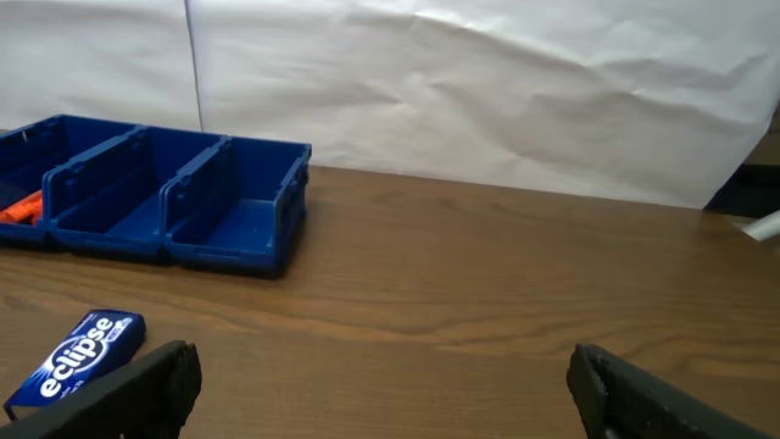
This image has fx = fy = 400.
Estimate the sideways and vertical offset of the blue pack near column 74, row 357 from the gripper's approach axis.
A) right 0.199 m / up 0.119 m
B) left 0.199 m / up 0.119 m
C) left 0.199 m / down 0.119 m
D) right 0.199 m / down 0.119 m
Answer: C)
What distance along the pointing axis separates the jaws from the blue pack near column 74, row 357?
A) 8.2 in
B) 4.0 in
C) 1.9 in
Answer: B)
